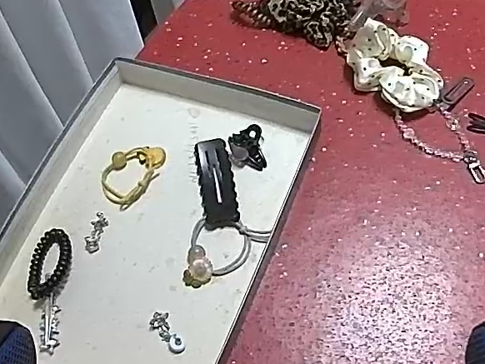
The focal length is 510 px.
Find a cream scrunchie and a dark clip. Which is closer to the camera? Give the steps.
Cream scrunchie: at (385, 61), depth ≈ 47.8 cm
Dark clip: at (246, 147), depth ≈ 42.3 cm
Comparison: 42.3 < 47.8
Answer: dark clip
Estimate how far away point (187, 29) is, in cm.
53.7
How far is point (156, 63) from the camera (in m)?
0.51
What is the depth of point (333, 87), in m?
0.48
